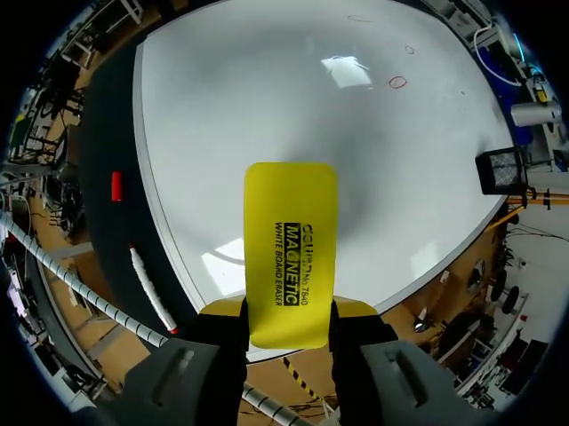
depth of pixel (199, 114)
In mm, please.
169 mm
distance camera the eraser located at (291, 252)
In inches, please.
3.4 in
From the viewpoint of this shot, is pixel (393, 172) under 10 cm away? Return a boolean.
False
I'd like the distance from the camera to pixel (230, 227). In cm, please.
17.8 cm
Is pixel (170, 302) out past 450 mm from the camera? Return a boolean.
False
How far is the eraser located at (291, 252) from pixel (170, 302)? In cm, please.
20.1 cm
